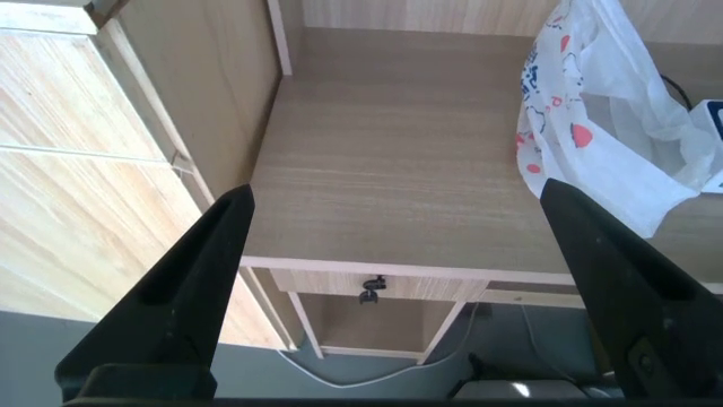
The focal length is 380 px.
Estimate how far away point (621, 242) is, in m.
0.093
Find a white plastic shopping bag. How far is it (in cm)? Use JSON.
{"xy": [611, 139], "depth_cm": 37.4}
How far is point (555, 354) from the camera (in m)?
1.010
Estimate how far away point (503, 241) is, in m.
0.426
